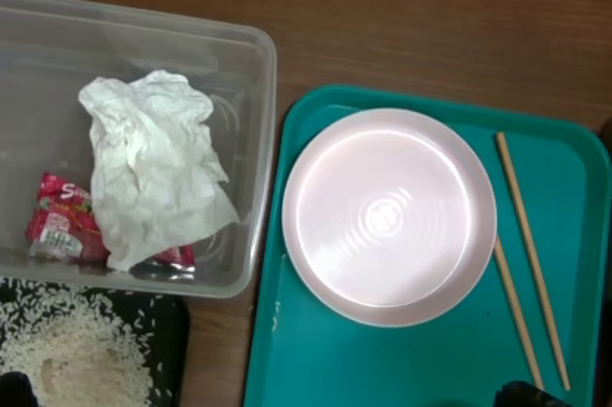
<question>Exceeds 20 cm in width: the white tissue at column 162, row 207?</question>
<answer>No.</answer>
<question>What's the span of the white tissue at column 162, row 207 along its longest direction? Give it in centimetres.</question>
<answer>13.7</answer>
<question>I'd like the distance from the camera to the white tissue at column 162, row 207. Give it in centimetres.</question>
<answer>37.6</answer>
